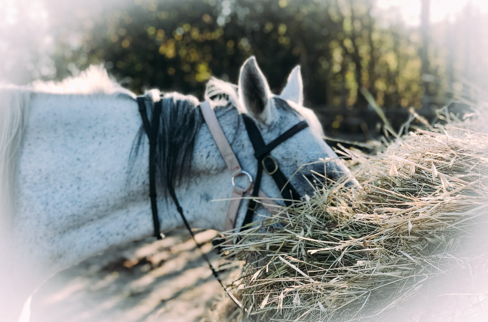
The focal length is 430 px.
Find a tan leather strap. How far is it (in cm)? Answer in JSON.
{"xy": [231, 167], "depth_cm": 144.2}
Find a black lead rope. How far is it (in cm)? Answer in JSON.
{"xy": [169, 185], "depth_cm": 144.7}
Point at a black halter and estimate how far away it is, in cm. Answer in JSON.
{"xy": [269, 164], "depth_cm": 144.9}
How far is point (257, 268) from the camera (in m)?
1.348
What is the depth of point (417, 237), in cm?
114.3
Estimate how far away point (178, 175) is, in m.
1.464
